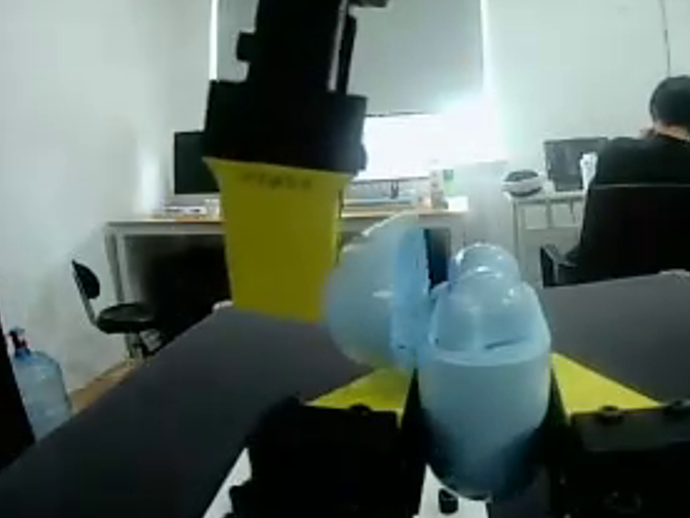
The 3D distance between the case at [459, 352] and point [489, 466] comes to 2.3 centimetres.
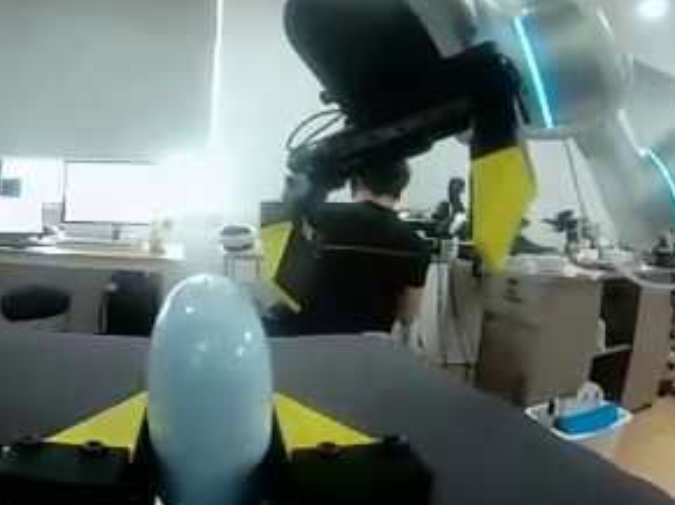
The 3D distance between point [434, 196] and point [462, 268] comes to 85.2 centimetres.
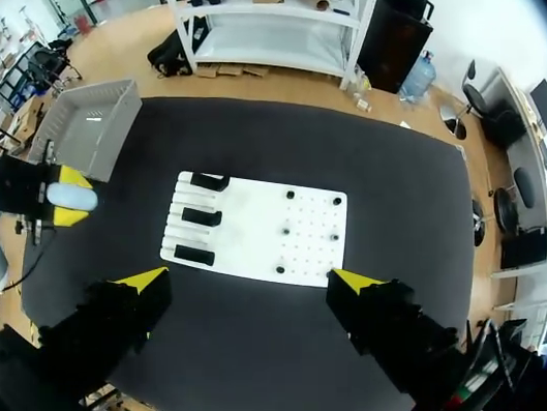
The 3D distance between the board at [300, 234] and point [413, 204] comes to 24.1 centimetres.
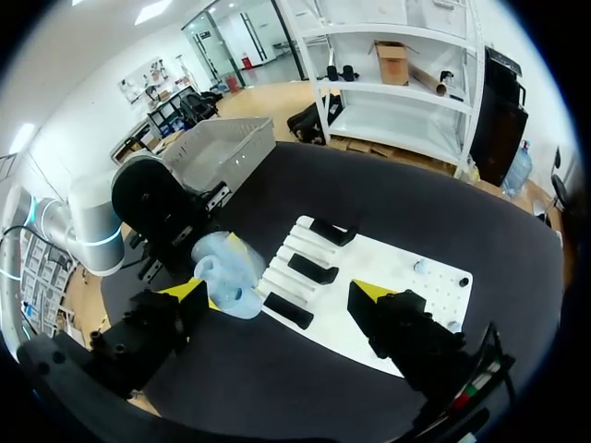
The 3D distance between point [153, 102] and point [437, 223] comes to 467.6 centimetres.
